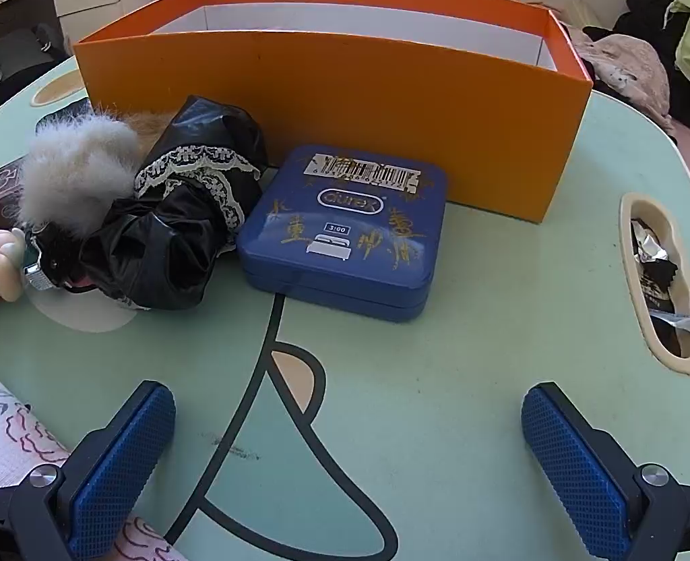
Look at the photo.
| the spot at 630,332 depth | 5.0 inches |
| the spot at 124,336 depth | 5.0 inches |
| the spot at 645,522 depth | 1.9 inches |
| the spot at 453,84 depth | 5.1 inches |
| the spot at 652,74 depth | 24.0 inches |
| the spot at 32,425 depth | 3.7 inches |
